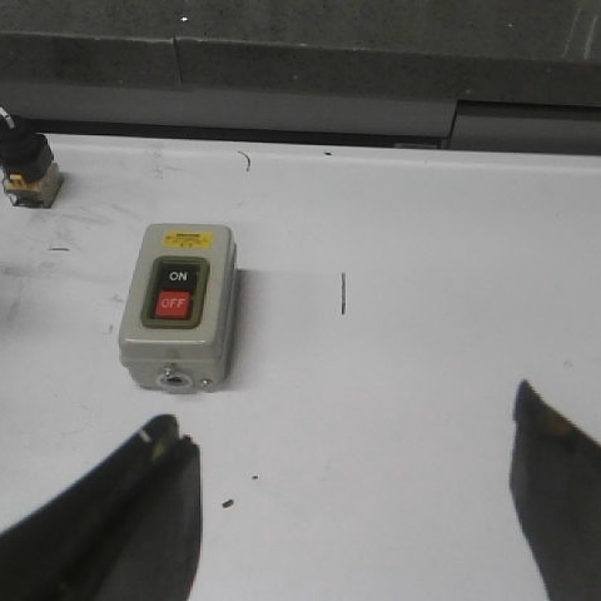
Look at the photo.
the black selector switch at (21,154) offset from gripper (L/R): left: 227 mm
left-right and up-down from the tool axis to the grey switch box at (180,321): left: 93 mm and down: 69 mm
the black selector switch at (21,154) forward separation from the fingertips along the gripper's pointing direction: 339 mm
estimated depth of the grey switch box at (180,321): 346 mm
